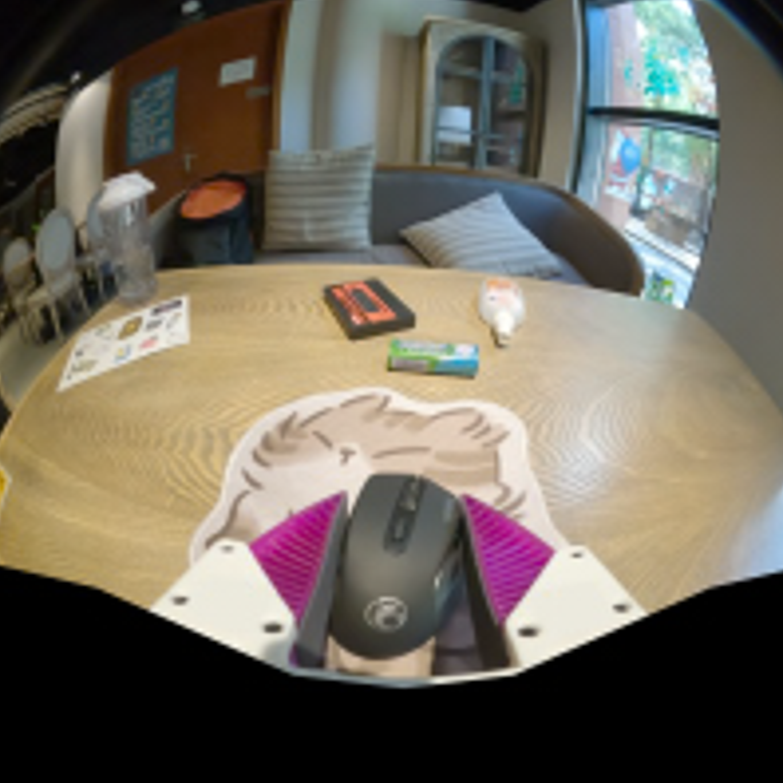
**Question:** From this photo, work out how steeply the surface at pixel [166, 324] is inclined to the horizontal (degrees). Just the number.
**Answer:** 0

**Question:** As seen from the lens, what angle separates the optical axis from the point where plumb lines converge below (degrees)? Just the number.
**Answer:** 49

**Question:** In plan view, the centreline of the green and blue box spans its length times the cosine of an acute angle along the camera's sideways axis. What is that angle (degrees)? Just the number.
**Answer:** 8

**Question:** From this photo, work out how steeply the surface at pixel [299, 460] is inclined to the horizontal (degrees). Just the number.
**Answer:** 0

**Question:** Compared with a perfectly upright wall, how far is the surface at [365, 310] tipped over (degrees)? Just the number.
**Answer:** 88

